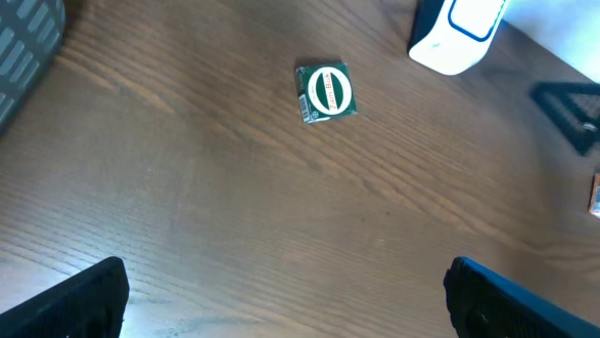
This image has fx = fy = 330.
For the fingers to point straight at the grey basket at (9, 9), how much horizontal and vertical travel is needed? A rough figure will do. Use a full sentence.
Answer: The in-plane displacement between the gripper axis and the grey basket at (9, 9) amounts to 0.17 meters left and 0.07 meters up.
How far is the round label at (329, 86) displaced sideways from the gripper fingers? A rough figure will do. Use a full sentence.
Answer: I need to move sideways to line up with the round label at (329, 86), and the move is 0.05 meters right.
By how much should the gripper move forward to bring its tips level with the round label at (329, 86)? A rough figure will do. Use a full sentence.
Answer: The remaining forward travel before the fingers are even with the round label at (329, 86) is 0.32 meters.
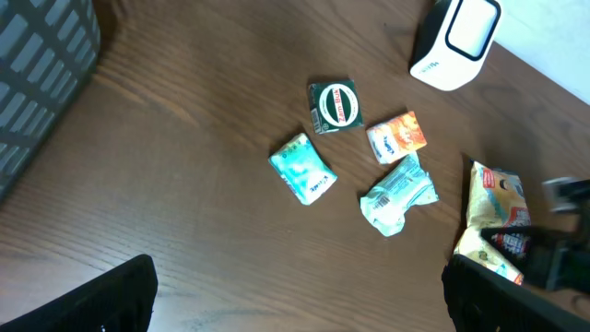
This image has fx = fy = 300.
By how much should the gripper move forward to bring its tips level with the teal packet at (298, 164)? A rough figure will do. Use a full sentence.
Answer: The remaining forward travel before the fingers are even with the teal packet at (298, 164) is 0.25 meters.
